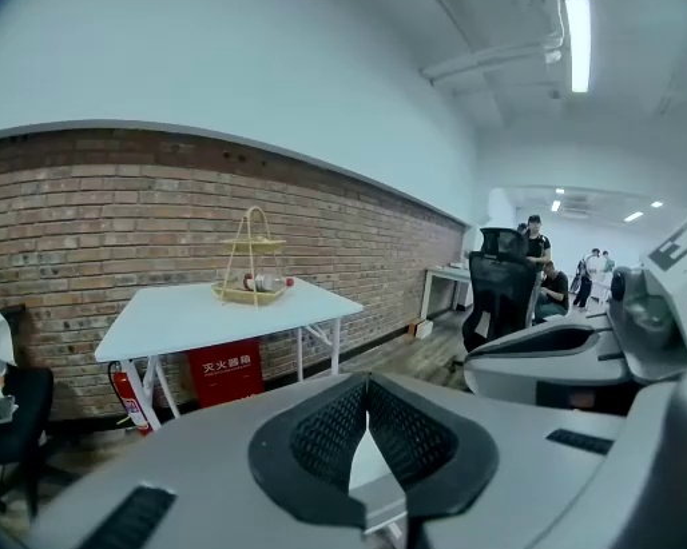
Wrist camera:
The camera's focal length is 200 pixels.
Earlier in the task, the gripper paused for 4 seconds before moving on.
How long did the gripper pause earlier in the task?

It paused for 4 seconds.

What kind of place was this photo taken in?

It looks like an indoor office or lab workspace with bright ceiling lights.

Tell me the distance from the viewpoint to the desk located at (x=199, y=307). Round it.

roughly 0.6 m

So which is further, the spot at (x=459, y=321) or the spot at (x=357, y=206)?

the spot at (x=459, y=321)

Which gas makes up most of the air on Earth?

Nitrogen

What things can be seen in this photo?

There is a white table with a tiered basket holding a bottle, a fire extinguisher, a red box, office chairs, some people and parts of robotic equipment.

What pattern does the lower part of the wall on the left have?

It has a brick pattern with rows of reddish-brown bricks and lighter joints.

